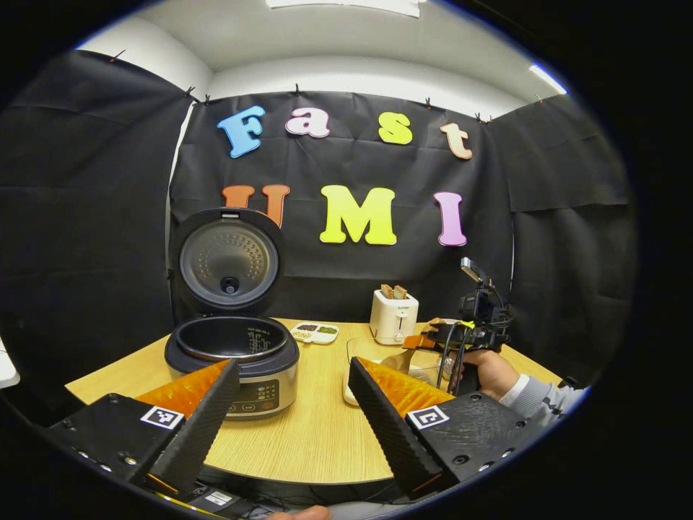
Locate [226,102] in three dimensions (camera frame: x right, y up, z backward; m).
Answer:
(-0.605, 1.015, -0.865)

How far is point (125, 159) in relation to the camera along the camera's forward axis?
531 millimetres

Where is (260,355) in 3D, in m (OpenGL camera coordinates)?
(-0.116, -0.155, -0.283)

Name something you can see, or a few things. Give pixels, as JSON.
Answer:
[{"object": "open rice cooker", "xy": [232, 354]}]

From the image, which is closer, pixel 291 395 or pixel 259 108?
pixel 291 395

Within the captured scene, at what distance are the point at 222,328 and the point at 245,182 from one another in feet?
2.598

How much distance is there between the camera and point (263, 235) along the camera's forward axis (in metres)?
0.406

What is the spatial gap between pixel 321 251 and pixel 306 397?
69.3 cm

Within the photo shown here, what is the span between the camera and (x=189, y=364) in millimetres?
222

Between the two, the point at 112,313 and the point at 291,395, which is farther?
the point at 112,313

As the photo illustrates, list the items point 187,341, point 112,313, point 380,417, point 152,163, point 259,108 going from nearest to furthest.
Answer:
point 380,417
point 187,341
point 112,313
point 152,163
point 259,108

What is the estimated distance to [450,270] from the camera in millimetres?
987

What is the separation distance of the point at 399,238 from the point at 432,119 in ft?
2.704

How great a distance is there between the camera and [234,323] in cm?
42.1

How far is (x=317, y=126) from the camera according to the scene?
0.950m

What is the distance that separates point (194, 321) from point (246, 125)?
1.087m

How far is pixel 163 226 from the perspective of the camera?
0.819 meters

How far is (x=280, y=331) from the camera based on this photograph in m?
0.397
